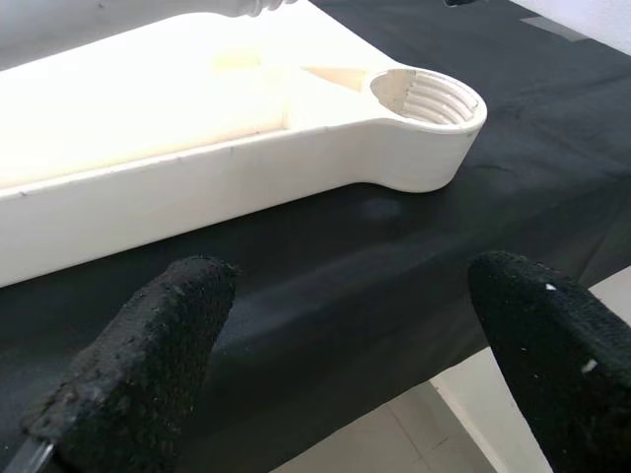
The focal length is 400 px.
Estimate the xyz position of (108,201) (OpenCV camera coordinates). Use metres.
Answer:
(-0.068, -0.011, 0.131)

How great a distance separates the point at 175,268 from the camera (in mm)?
83

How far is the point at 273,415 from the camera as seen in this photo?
0.16m

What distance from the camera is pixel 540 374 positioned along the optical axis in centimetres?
7.2

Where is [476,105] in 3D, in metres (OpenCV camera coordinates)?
(0.075, -0.061, 0.185)

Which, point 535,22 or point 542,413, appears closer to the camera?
point 542,413

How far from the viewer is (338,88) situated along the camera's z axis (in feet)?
0.59

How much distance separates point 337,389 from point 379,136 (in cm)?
11.1

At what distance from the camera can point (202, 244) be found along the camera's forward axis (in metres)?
0.16

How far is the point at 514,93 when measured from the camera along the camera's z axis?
28.5cm

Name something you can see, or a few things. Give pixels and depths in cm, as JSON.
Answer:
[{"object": "empty threaded socket", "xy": [426, 98], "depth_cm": 20.1}]

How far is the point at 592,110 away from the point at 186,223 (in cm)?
29.2

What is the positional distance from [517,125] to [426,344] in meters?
0.15

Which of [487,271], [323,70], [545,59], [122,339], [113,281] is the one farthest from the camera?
[545,59]

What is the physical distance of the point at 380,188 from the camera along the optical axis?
0.637ft

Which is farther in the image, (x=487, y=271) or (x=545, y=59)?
(x=545, y=59)

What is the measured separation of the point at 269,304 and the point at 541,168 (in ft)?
0.58

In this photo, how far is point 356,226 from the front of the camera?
0.17 meters
